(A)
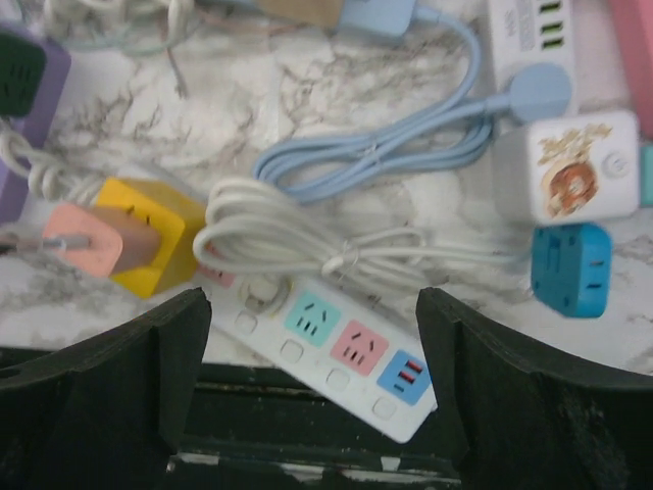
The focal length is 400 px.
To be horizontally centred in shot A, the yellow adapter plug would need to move right.
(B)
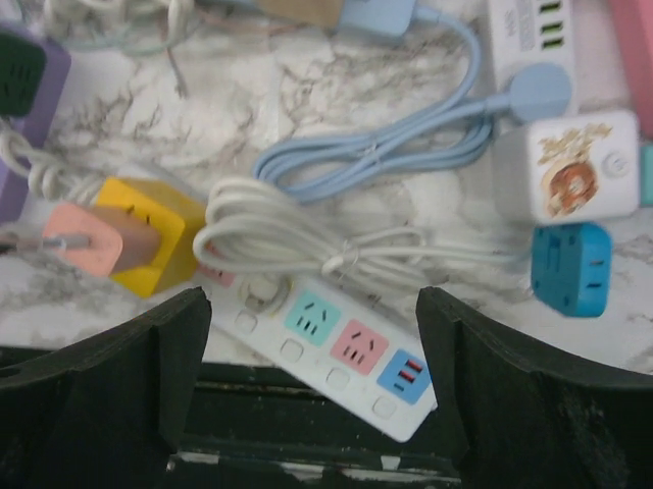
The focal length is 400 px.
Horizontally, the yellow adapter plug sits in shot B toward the left.
